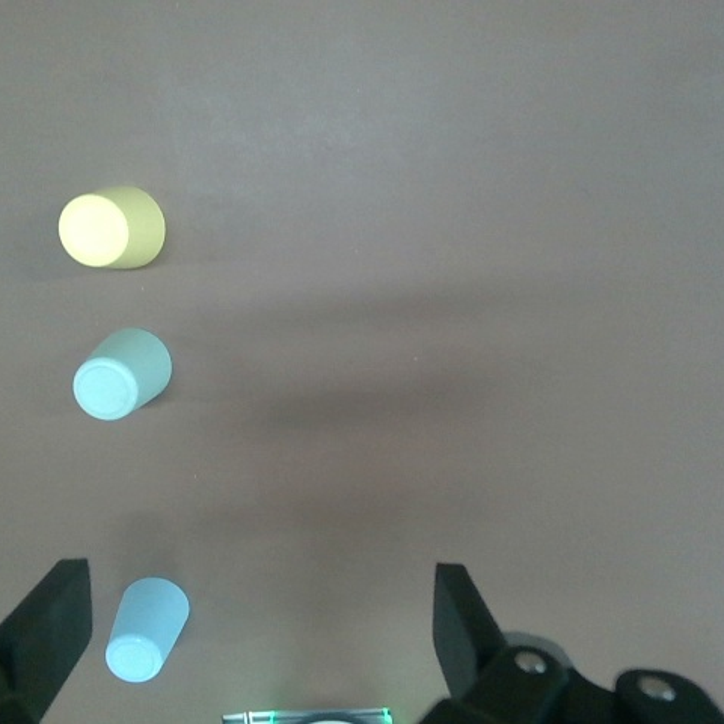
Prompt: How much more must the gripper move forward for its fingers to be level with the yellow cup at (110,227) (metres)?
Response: 0.317 m

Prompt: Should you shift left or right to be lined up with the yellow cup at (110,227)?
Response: left

